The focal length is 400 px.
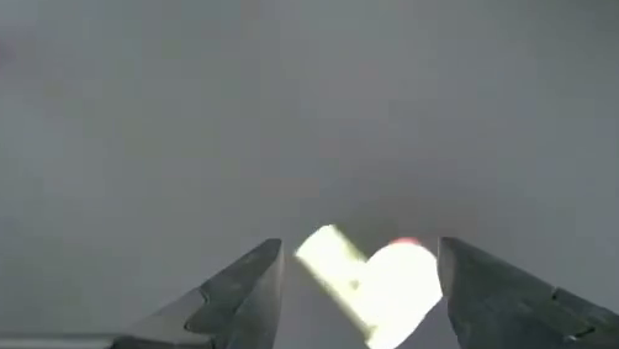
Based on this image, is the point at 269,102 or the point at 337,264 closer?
the point at 337,264

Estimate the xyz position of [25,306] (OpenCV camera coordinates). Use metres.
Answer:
(-0.188, 0.087, 0.264)

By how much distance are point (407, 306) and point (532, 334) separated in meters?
0.117

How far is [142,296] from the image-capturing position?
9.51 inches

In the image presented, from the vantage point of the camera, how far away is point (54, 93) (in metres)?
0.268

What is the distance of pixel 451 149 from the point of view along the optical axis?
201 millimetres

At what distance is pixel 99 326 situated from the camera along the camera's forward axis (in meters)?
0.248

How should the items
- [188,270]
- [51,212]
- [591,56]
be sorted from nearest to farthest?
[591,56] < [188,270] < [51,212]

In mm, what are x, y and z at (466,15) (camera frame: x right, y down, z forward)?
(81, -82, 203)

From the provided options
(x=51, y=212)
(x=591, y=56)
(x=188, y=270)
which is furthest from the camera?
(x=51, y=212)

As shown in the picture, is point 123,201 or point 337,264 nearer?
point 337,264

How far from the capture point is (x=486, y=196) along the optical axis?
0.640 feet

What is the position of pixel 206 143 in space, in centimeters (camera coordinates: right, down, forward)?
(-6.0, -1.8, 23.7)

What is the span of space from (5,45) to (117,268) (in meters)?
0.177

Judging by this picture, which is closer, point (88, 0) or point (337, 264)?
point (337, 264)

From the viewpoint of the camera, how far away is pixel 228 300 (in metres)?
0.068

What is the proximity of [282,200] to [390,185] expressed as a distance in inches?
2.34

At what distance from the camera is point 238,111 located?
0.764 ft

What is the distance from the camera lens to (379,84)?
0.213 meters

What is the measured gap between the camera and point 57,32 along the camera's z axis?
271 millimetres

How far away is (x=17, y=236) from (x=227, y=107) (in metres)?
0.172

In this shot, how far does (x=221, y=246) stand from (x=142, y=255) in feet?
0.174

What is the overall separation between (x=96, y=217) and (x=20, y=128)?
8.7 cm
